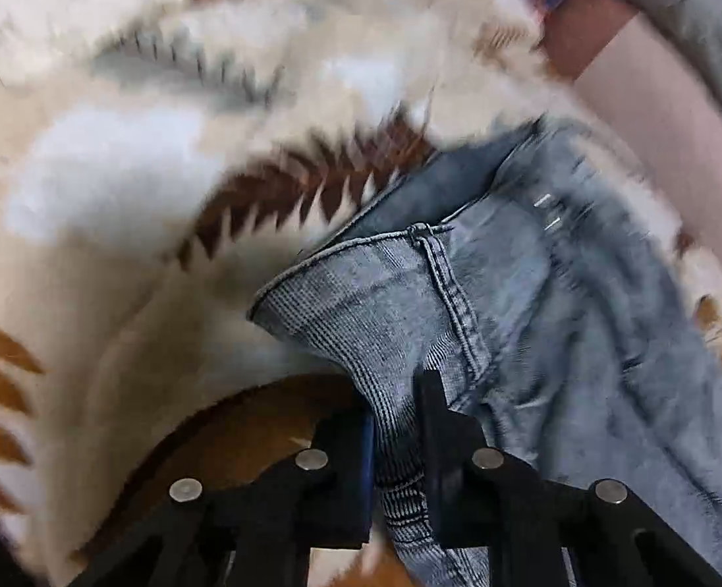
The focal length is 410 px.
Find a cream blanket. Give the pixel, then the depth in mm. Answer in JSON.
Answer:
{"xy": [85, 195], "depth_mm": 136}

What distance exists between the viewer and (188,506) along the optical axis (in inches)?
2.64

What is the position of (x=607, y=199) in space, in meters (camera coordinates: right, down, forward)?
(0.170, -0.064, 0.237)

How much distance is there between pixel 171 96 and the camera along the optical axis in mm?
172

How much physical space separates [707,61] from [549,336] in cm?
53.7

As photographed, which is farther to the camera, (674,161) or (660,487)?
(674,161)

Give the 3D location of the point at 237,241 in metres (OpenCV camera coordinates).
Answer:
(-0.046, -0.019, 0.145)

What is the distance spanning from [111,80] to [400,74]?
16.5 centimetres

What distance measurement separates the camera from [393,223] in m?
0.20

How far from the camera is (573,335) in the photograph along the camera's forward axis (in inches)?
7.71

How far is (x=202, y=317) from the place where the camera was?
137 millimetres

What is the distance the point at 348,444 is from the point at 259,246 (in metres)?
0.09

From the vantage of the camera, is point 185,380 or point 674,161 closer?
point 185,380

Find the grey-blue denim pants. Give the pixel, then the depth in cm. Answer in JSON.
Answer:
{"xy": [564, 327], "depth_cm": 19.6}

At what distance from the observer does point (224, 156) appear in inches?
6.72

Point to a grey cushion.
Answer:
(716, 17)

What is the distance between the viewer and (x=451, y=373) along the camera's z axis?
146mm

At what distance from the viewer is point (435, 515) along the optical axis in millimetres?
73

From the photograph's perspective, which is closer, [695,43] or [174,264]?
[174,264]

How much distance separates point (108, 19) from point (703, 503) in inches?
21.94
